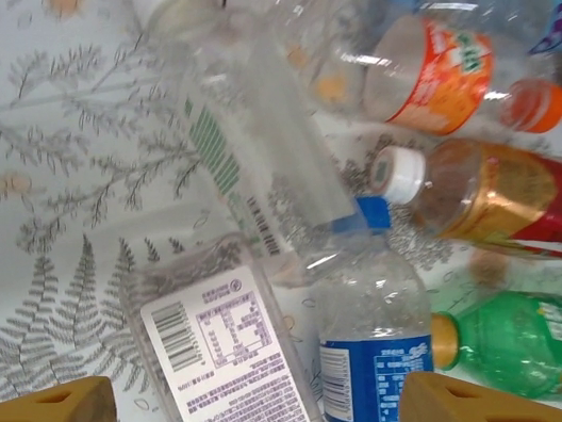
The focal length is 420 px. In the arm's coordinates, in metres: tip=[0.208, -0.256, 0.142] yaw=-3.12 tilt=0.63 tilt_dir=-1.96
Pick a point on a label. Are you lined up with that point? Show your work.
Label: pixel (212, 331)
Spot straight below the gripper: (198, 346)
Offset right in the image: about 0.006 m
Offset up in the image: about 0.006 m
Image right, in the arm's axes = (cos(yaw), sin(yaw)) = (cos(-3.12), sin(-3.12)) = (-1.000, -0.022)
Image up, in the arm's axes = (-sin(yaw), cos(yaw)) = (0.022, -1.000)
Move = offset right * image right + offset up * image up = 0.006 * (-1.000, -0.022) + 0.006 * (0.022, -1.000) = (-0.006, -0.006) m
Target = tip + move = (0.208, -0.256) + (-0.006, -0.006) = (0.202, -0.262) m
Distance to move = sqrt((-0.006)^2 + (-0.006)^2) = 0.008 m
Lined up (within 0.02 m)? 0.008 < 0.02, so yes
